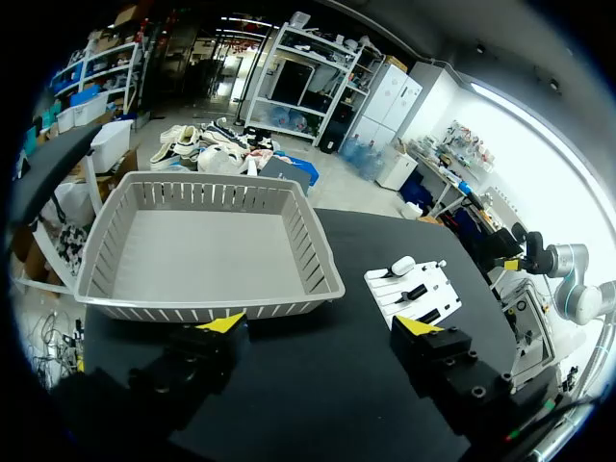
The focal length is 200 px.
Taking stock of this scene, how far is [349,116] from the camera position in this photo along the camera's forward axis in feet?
9.29

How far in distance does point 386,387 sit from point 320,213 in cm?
39.3

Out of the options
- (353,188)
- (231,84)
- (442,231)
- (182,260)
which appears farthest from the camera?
(231,84)

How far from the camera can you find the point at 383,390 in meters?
0.24

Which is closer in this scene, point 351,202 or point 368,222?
point 368,222

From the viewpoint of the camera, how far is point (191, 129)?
2.179 ft

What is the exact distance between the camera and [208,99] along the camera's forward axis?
9.305ft

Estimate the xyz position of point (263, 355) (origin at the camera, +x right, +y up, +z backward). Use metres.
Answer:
(-0.075, -0.144, -0.222)

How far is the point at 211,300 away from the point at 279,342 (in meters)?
0.11

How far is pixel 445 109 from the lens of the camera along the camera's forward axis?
9.053 feet

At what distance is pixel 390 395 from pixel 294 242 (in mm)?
309

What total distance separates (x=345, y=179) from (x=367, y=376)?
2.59 meters

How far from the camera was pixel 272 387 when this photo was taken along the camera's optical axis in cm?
19.7

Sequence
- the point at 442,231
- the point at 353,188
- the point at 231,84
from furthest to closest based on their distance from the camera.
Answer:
the point at 231,84, the point at 353,188, the point at 442,231

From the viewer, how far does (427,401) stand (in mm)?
239

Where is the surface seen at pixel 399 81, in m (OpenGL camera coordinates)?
(1.257, 2.611, -2.336)

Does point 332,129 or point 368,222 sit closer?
point 368,222

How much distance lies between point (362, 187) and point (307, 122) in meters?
1.39

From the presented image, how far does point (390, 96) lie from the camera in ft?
8.37

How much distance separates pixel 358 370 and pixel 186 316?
9.56 inches

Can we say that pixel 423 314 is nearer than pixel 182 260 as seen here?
No

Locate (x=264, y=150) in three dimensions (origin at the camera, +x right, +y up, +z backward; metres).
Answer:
(-0.309, 0.489, -0.973)

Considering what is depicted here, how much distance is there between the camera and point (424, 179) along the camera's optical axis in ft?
10.23
